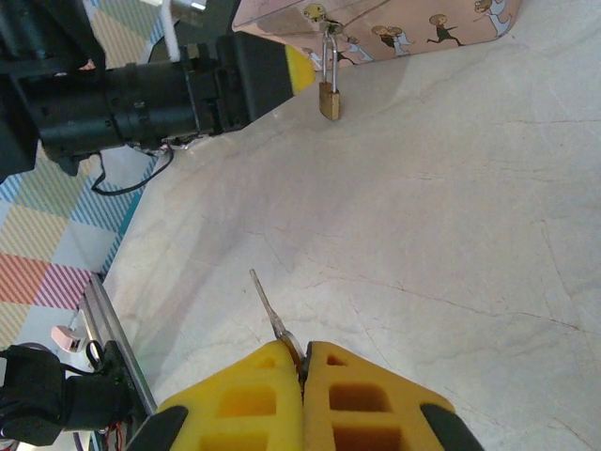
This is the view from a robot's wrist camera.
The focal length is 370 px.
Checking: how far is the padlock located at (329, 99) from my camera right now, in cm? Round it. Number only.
33
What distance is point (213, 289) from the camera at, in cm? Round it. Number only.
41
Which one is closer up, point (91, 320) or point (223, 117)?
point (223, 117)
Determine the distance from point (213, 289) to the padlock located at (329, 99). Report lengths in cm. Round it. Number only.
24
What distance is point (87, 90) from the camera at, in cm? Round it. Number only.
24
